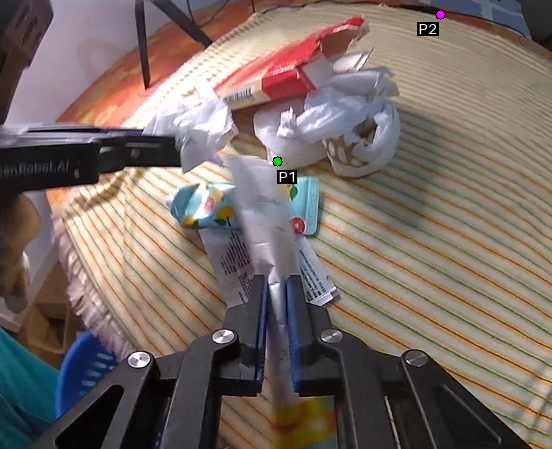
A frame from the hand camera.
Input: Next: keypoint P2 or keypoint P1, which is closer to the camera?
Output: keypoint P1
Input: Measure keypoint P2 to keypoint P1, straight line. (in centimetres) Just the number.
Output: 39.4
